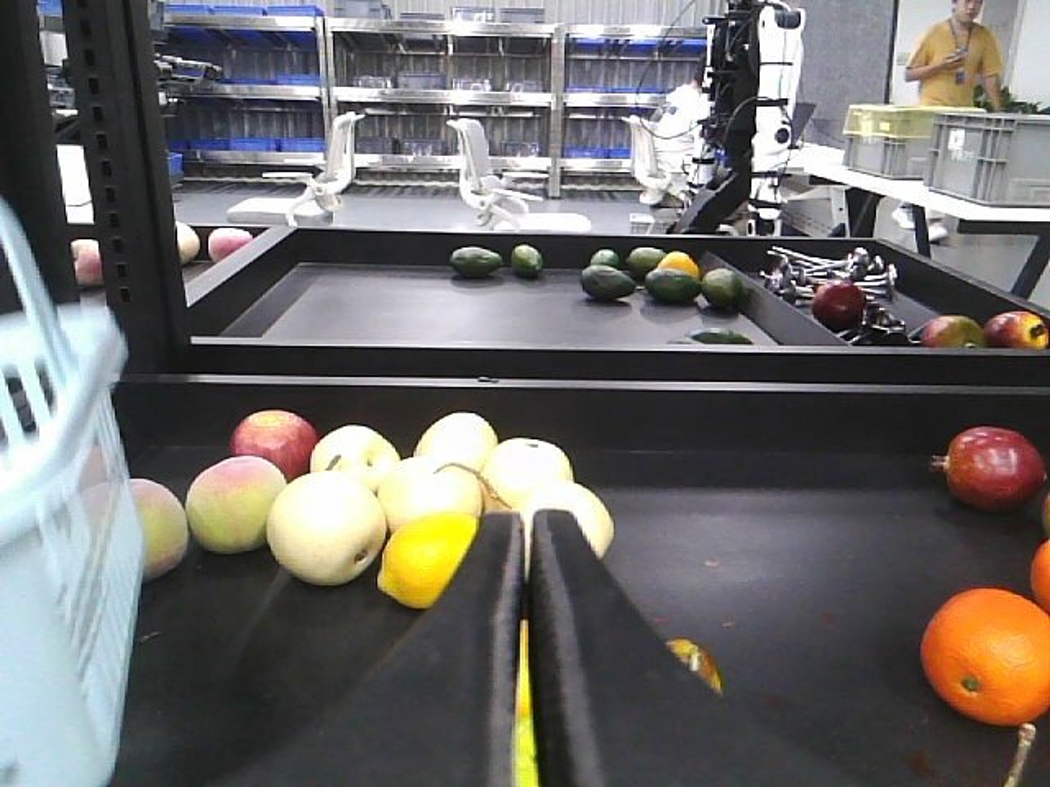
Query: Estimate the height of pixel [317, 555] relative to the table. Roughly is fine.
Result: about 4 centimetres
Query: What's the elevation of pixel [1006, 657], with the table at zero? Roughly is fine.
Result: about 6 centimetres
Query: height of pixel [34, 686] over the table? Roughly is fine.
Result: about 13 centimetres
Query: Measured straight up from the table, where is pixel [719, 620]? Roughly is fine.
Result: about 0 centimetres
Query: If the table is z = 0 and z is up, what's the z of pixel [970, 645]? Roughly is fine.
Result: about 6 centimetres
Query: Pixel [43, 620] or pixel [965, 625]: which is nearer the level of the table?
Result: pixel [965, 625]
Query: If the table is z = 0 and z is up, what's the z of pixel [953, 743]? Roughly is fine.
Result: about 0 centimetres
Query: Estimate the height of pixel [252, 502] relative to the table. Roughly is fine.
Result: about 5 centimetres
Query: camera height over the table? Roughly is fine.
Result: about 37 centimetres
